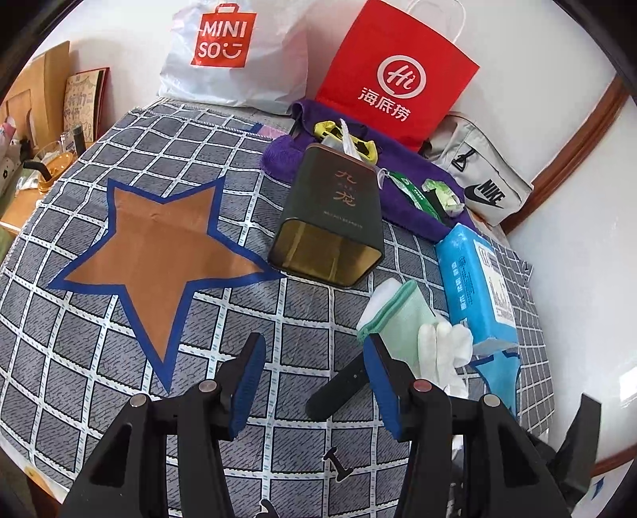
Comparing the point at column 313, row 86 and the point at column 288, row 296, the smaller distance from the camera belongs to the point at column 288, row 296.
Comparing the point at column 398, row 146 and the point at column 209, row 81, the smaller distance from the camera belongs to the point at column 209, row 81.
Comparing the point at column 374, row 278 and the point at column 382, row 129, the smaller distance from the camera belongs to the point at column 374, row 278.
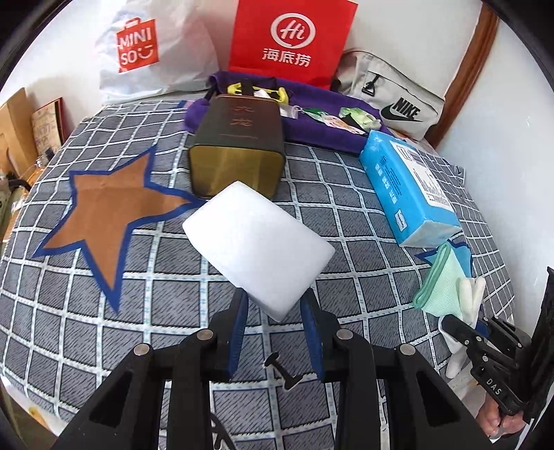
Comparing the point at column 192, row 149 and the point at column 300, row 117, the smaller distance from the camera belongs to the point at column 192, row 149.
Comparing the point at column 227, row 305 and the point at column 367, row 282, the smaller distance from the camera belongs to the point at column 227, row 305.
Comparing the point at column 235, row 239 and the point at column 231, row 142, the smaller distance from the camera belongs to the point at column 235, row 239.
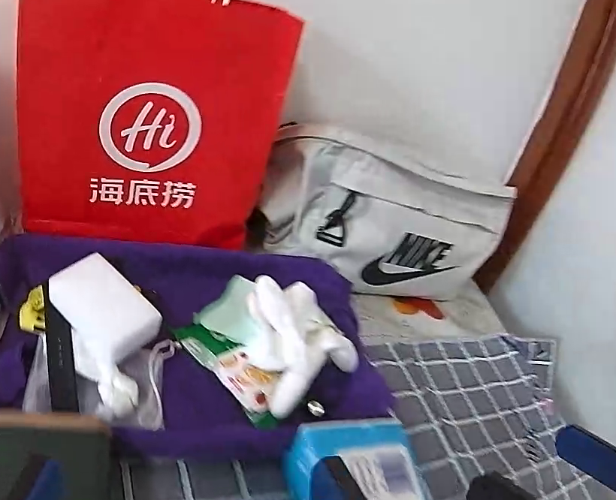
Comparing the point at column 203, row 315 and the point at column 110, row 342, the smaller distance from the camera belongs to the point at column 110, row 342.
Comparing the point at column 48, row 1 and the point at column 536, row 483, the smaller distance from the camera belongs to the point at column 48, row 1.
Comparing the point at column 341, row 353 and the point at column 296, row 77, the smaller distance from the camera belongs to the point at column 341, row 353.
